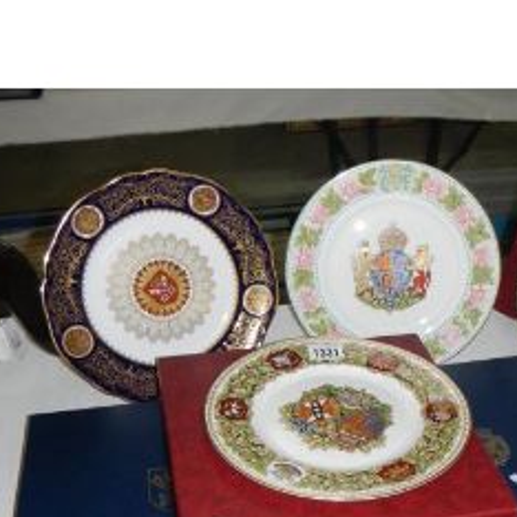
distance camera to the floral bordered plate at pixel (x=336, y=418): 108.8 centimetres
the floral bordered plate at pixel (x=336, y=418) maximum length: 27.9 centimetres
